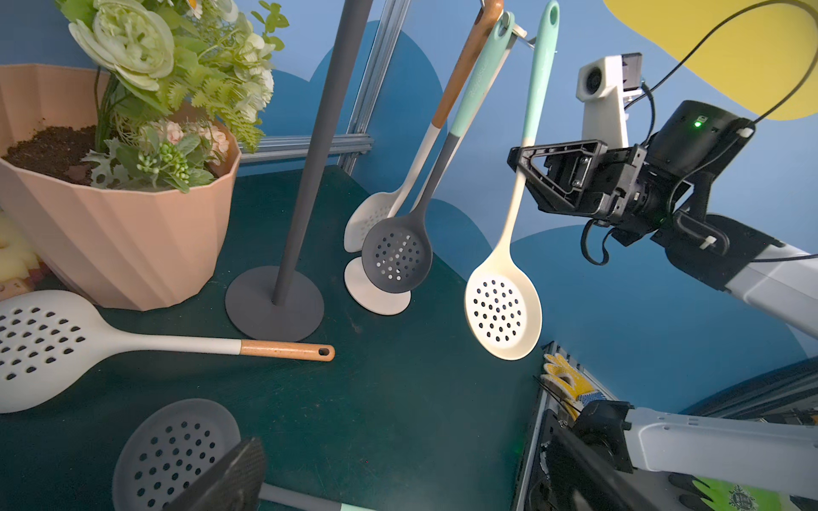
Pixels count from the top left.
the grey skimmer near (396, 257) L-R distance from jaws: 1.1 centimetres left
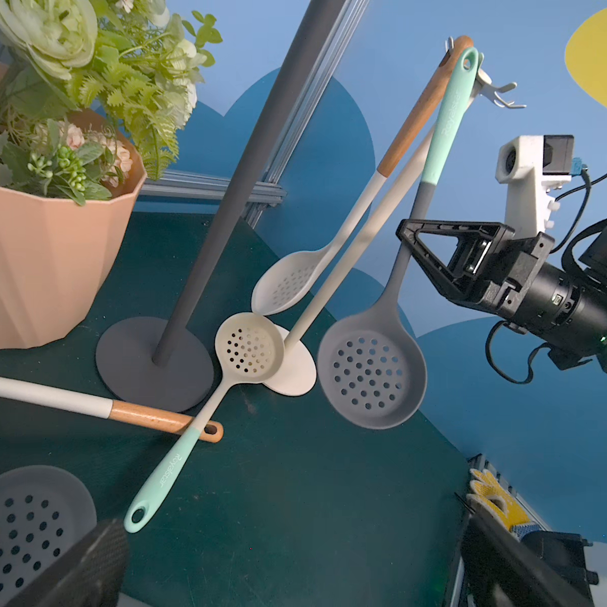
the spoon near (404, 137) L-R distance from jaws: 10.7 centimetres right
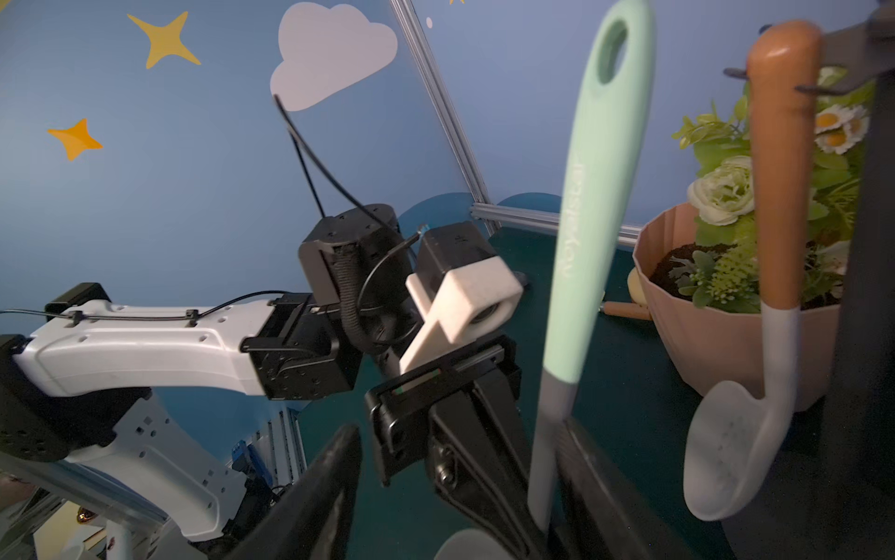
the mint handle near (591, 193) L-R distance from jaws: 3.2 centimetres right
